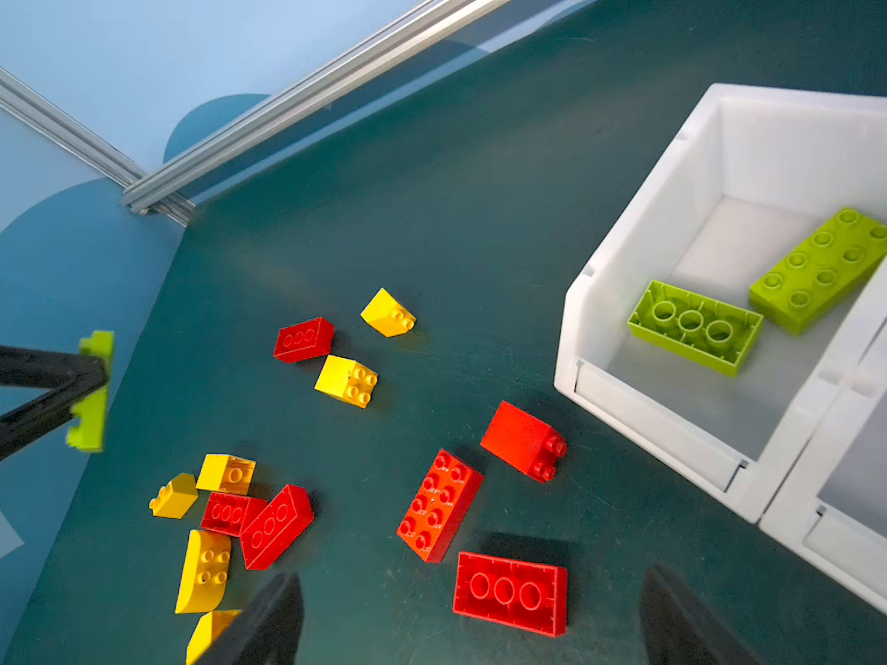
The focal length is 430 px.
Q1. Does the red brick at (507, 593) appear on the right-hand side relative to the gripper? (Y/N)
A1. Y

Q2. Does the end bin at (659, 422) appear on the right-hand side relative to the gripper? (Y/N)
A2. Y

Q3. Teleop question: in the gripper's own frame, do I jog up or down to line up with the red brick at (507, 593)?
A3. down

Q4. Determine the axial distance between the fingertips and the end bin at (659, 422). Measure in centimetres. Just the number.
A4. 11.9

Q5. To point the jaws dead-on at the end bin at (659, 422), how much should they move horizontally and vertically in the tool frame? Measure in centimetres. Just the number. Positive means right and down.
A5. [10.9, 4.4]

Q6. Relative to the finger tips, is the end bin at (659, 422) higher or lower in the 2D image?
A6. higher

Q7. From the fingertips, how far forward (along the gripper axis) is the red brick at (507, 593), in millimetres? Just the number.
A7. 102

